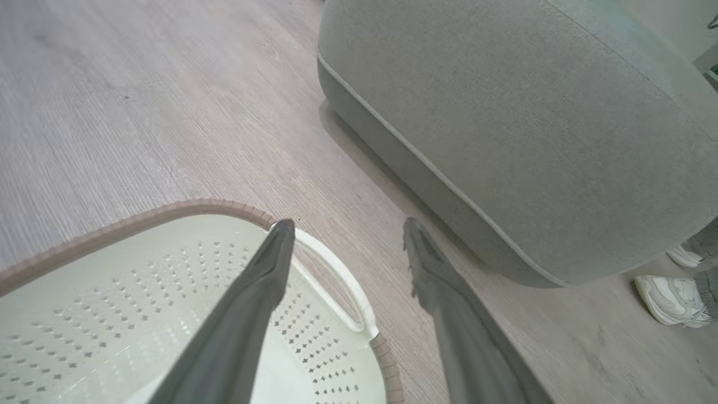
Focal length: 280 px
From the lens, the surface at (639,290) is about 63.0 centimeters away.
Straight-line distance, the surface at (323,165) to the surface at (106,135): 31.8 centimeters.
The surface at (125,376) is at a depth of 23.5 centimeters.
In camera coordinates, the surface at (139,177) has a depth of 36.0 centimeters.
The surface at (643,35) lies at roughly 25.4 centimeters from the camera.
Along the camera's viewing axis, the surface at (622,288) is 63.0 centimeters out.
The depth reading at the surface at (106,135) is 37.5 centimeters.
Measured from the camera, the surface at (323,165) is 49.6 centimeters away.
